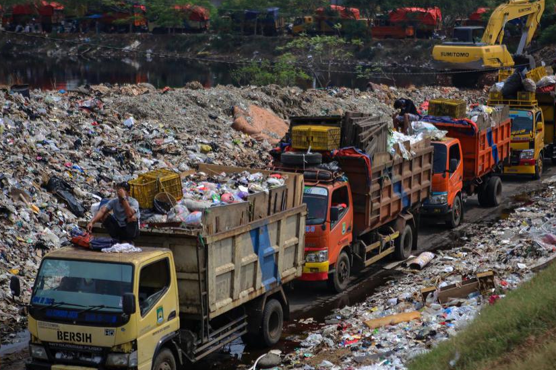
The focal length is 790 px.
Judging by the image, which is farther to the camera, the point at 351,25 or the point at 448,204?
the point at 351,25

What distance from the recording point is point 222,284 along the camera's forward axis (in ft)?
32.1

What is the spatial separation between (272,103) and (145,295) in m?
19.9

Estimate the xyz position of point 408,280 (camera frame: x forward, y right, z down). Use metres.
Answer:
(14.06, 2.32, 1.70)

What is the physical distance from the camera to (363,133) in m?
13.8

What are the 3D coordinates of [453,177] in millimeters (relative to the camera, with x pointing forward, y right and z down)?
(17428, 3870, -171)

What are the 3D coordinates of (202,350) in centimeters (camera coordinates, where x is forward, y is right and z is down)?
(968, -92, 202)

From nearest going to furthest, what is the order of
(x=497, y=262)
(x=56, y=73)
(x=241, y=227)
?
(x=241, y=227), (x=497, y=262), (x=56, y=73)

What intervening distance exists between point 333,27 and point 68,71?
26.2 metres

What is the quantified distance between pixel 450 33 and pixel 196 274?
6987 centimetres

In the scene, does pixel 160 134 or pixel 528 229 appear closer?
pixel 528 229

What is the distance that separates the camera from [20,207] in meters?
15.3

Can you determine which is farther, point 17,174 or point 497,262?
point 17,174

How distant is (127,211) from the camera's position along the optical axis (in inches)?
365

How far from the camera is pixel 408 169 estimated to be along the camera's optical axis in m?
15.4

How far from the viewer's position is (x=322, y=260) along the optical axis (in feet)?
41.7

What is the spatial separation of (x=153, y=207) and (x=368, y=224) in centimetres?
497

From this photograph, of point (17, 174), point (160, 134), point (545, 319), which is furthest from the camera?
point (160, 134)

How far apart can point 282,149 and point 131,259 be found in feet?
20.4

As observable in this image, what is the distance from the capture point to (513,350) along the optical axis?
759 cm

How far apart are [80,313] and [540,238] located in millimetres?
8945

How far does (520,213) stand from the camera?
18.6m

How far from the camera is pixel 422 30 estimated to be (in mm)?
74805
